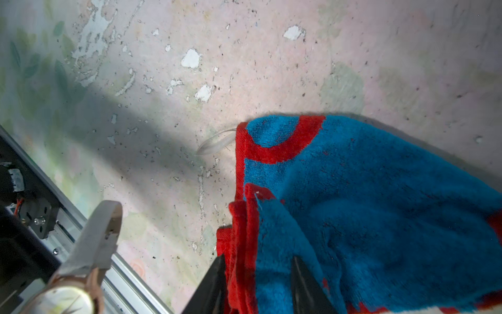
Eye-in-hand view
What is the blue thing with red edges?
A piece of cloth

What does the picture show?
A blue cloth with red trim lies bunched up on a worn, pale surface, with dark gripper fingertips at the bottom edge and metal parts at the left.

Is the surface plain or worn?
Worn, with chipped patches

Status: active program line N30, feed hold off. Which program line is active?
The active program line is N30.

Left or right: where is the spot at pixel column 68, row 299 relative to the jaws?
left

